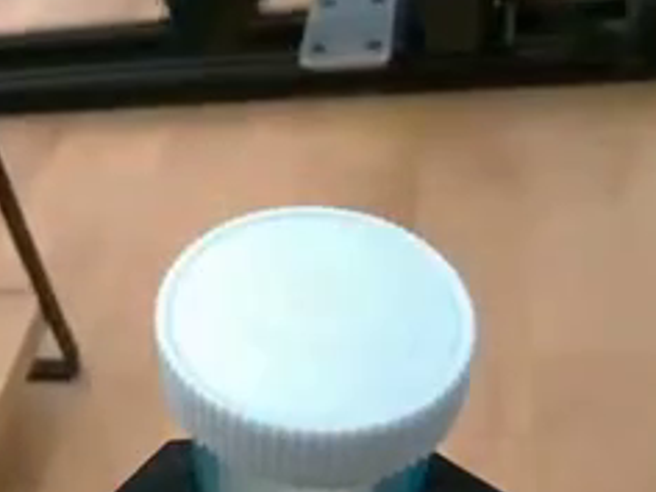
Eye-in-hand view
Between pixel <640, 426> and the pale blue bottle at <312, 446>, the object deeper in the scene is pixel <640, 426>.
Of pixel <382, 465> and pixel <585, 207>, the one farther from the camera is pixel <585, 207>.
Comparing how far pixel <340, 118> and pixel <357, 384> are from the camera, the farther is pixel <340, 118>.
The range from the camera to pixel <460, 48> is 50.9 centimetres.
Looking through the camera, pixel <195, 165> is about 48.8 centimetres away.
